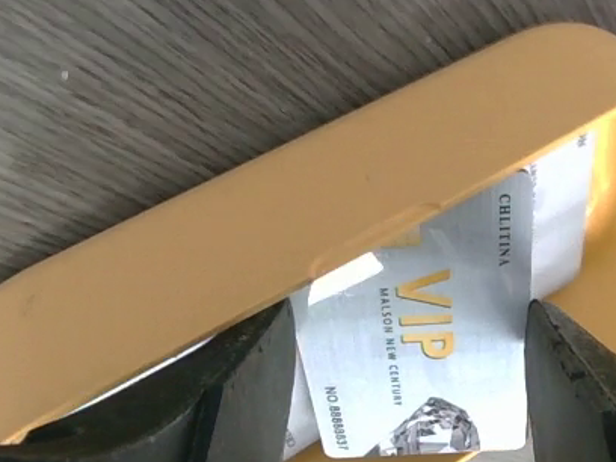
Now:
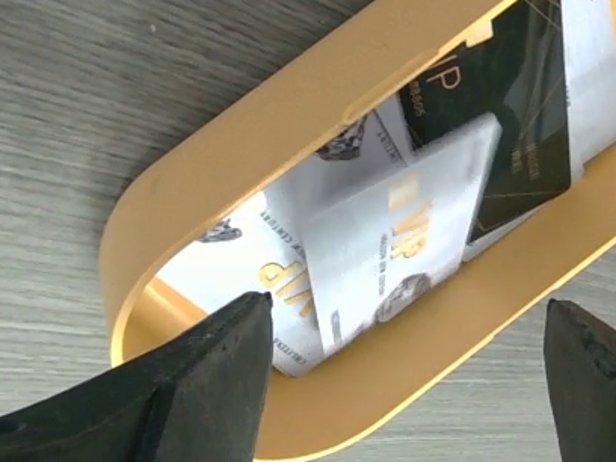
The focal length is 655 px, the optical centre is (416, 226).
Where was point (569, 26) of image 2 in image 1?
[548, 171]
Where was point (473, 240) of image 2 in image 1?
hidden
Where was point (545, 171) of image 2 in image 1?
hidden
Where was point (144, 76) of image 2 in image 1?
[35, 132]
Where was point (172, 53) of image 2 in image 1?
[83, 111]
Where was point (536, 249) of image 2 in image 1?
hidden
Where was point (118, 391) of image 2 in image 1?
on the gripper
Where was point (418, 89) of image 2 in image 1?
hidden
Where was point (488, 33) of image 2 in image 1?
hidden
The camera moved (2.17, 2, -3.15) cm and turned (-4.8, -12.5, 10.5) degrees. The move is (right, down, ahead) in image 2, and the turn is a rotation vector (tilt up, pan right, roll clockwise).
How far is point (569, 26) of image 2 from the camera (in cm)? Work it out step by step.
In image 1: (548, 171)
Lens distortion: small
With the camera's turn undone = (548, 171) rotated by (4.8, 12.5, -10.5) degrees = (689, 70)
Disparity in x = 689 - 569 = 120 px
Pixels from centre = 689 - 416 = 273 px
Depth = (focal length * move right - pixels from centre * move ahead) / disparity = (655 * 2.17 - 273 * (-3.15)) / 120 = (1421.35 - (-859.95)) / 120 = 2281.3 / 120 = 19.0 cm
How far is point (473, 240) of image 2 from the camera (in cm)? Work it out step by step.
In image 1: hidden, so can't triangulate
Depth ≈ 22.2 cm
